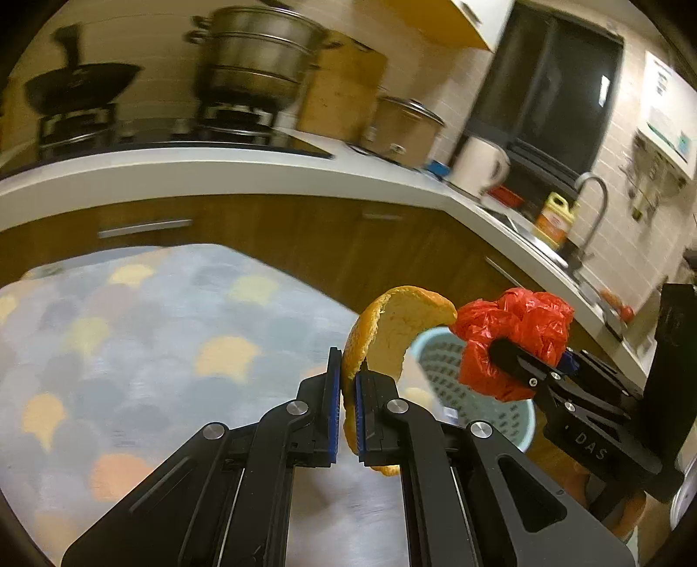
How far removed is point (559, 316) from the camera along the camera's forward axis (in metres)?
0.13

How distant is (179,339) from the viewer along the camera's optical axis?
0.666ft

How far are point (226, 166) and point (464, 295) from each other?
2.295 ft

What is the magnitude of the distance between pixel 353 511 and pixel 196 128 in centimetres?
62.7

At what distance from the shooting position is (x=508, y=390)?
0.461ft

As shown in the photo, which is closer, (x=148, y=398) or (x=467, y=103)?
(x=148, y=398)

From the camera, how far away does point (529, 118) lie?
894 millimetres

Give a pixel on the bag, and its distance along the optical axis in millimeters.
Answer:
[537,321], 133 millimeters

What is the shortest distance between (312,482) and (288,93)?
678 mm

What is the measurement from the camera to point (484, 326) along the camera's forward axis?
157mm

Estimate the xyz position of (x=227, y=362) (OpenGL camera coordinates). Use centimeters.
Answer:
(-10.5, -6.3, -20.9)

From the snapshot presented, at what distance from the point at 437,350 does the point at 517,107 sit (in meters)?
1.34

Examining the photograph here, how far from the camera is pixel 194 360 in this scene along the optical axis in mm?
196

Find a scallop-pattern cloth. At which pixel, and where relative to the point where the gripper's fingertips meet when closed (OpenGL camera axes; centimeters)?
(130,340), offset (-19.2, -1.1, -4.5)

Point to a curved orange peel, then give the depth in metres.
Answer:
[394,331], 0.135 metres

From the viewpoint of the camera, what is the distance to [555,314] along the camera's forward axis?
129 mm

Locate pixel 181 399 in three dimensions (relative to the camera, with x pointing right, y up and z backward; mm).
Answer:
(-130, -86, -167)

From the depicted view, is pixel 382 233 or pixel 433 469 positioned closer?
pixel 433 469

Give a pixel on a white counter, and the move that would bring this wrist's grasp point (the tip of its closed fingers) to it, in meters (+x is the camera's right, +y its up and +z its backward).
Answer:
(261, 183), offset (-0.132, 0.194, -0.237)

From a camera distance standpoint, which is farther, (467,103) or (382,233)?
(467,103)

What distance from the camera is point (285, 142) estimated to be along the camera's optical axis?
1.621ft
